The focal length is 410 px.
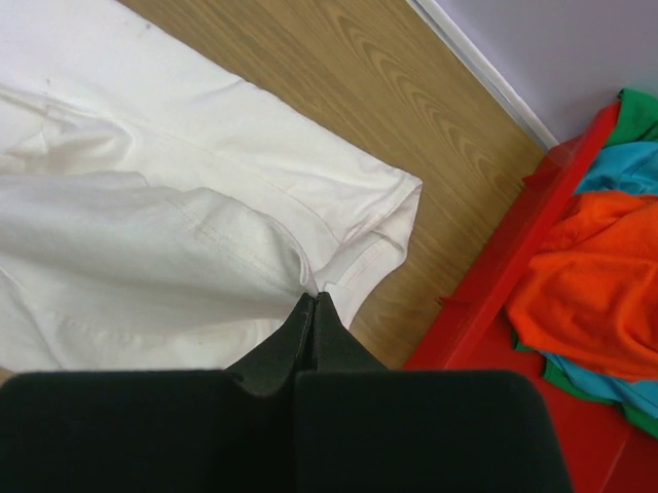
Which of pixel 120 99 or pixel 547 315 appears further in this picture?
pixel 547 315

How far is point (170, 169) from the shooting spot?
0.292m

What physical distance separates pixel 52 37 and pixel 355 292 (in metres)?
0.284

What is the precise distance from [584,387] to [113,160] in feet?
1.472

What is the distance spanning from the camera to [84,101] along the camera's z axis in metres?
0.278

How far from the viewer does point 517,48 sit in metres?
0.370

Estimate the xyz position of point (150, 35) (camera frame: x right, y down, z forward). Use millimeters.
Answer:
(-134, -158, 295)

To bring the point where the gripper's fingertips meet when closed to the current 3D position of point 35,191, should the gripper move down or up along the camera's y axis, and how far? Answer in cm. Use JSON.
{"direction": "up", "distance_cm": 4.9}

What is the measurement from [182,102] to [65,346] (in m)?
0.184

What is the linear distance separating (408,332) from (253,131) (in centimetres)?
21.0

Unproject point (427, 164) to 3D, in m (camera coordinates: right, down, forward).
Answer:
(0.086, -0.075, 0.363)

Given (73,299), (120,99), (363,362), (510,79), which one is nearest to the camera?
(363,362)

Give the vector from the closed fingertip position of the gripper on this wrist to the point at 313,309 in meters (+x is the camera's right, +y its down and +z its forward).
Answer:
(0.000, -0.001, -0.023)

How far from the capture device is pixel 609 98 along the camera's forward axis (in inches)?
13.83

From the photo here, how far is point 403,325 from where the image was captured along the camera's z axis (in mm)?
348

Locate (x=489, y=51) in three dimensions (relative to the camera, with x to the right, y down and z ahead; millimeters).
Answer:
(152, -190, 386)

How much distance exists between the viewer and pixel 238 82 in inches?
12.29

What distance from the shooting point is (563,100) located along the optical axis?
0.378m

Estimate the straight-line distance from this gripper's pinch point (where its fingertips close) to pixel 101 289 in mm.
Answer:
126

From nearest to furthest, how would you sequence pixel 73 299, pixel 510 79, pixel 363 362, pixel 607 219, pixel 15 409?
pixel 15 409, pixel 363 362, pixel 73 299, pixel 607 219, pixel 510 79

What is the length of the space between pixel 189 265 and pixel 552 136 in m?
0.393

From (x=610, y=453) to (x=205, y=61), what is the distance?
52.7 cm

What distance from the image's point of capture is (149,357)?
24.3cm

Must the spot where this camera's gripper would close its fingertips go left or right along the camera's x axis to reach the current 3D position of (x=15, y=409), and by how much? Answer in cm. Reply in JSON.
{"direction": "left", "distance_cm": 1.9}

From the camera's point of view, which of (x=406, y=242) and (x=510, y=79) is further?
(x=510, y=79)

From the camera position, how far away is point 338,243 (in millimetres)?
317

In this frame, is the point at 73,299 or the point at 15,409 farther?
the point at 73,299
